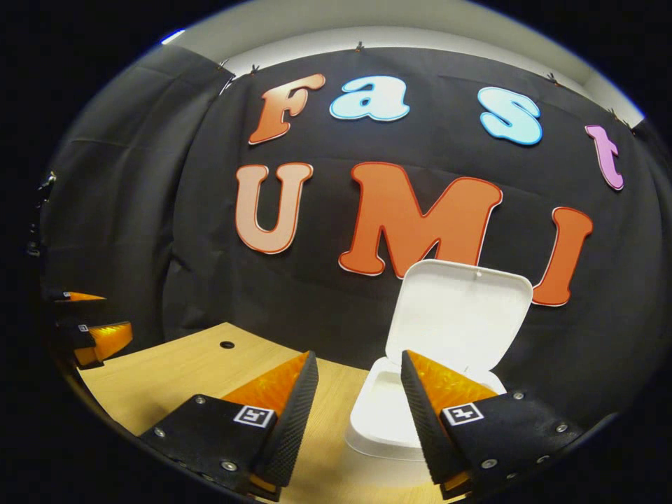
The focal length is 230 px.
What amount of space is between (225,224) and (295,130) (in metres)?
0.425

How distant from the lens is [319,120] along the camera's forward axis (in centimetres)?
54.9

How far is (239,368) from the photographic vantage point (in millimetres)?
518

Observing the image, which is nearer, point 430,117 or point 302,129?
point 430,117

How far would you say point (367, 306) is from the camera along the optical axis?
1.853 ft

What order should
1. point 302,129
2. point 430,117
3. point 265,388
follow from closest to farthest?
point 265,388 → point 430,117 → point 302,129

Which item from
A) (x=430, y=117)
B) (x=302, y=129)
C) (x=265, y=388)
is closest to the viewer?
(x=265, y=388)

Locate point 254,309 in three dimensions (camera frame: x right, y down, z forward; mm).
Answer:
(-290, 226, 725)

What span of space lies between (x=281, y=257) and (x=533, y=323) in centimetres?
74.6

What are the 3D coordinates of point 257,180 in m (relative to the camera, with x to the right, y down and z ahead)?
(-0.252, -0.256, 0.642)

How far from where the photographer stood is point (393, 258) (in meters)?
0.509

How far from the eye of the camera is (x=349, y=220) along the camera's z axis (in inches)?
21.55

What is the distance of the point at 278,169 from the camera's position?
610mm

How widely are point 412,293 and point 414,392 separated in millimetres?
214

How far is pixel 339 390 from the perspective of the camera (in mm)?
490

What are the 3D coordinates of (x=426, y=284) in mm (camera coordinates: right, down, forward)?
(123, 50, 283)

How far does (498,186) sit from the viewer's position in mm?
395

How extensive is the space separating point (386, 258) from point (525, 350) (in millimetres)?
514

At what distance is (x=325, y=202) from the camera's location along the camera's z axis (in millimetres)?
567

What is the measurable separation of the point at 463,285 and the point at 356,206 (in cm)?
34.6

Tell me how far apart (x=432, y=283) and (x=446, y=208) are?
0.858ft

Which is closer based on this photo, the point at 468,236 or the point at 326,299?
the point at 468,236

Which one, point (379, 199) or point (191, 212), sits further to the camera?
point (191, 212)
